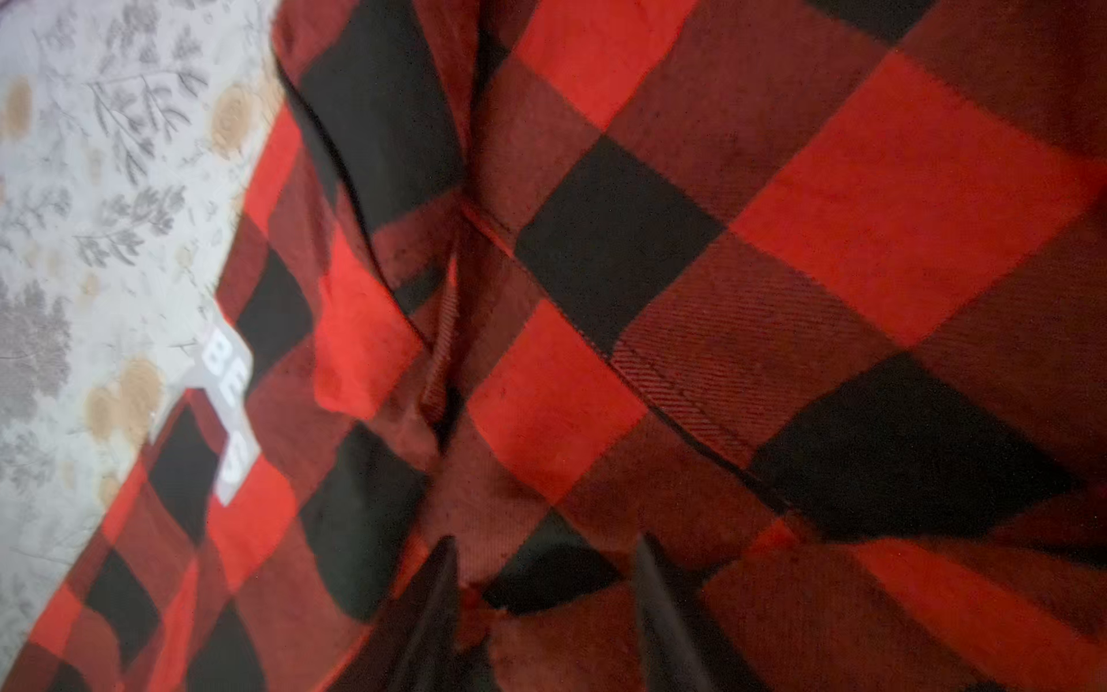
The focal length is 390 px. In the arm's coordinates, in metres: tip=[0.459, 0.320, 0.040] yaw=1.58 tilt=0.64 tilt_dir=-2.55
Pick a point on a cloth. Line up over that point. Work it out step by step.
Cloth: at (674, 270)
Spot straight below the gripper: (558, 540)
Gap right in the picture ≈ 0.032 m
Gap up in the picture ≈ 0.065 m
Picture right, in the arm's axes = (cos(yaw), sin(yaw)) = (cos(1.58), sin(1.58)) = (-0.009, 1.000)
Picture up, in the arm's axes = (-sin(yaw), cos(yaw)) = (-1.000, -0.009)
Move = gap right · picture right + gap up · picture up = 0.032 · (-0.009, 1.000) + 0.065 · (-1.000, -0.009) = (-0.065, 0.031) m
Target = tip + move = (0.459, 0.320) + (-0.065, 0.031) = (0.394, 0.351) m
Distance to move = √((-0.065)² + 0.031²) = 0.072 m
Lined up already (within 0.02 m)? 0.072 ≥ 0.02, so no
